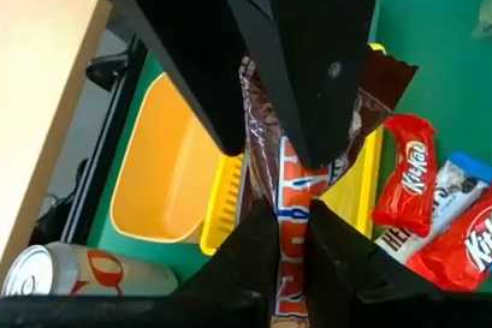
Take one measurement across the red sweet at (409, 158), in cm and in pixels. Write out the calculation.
Actual size ~ 7.7 cm
Edges: (400, 227), (416, 116)
Apparent size = sqrt((416 - 400)**2 + (227 - 116)**2) = 112 px
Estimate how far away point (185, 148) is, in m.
0.395
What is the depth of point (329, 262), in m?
0.077
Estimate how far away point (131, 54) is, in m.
0.491
